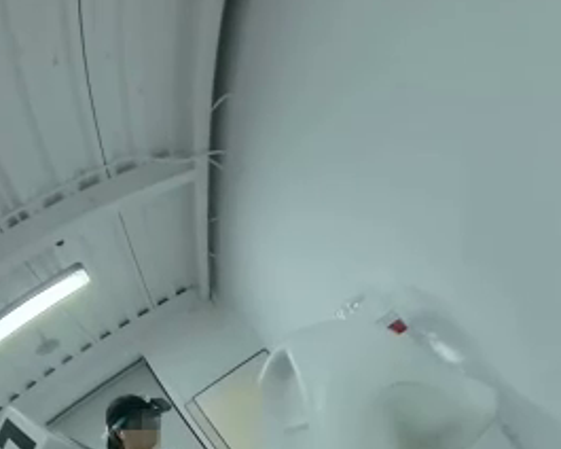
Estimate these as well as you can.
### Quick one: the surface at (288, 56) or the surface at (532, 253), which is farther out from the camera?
The surface at (288, 56).

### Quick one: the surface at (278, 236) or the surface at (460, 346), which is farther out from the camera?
The surface at (278, 236).

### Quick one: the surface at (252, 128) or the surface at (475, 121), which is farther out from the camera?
The surface at (252, 128).

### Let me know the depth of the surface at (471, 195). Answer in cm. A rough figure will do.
90 cm.

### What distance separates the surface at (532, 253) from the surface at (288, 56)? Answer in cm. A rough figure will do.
122 cm.

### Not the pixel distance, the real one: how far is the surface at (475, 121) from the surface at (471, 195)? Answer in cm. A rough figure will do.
22 cm.

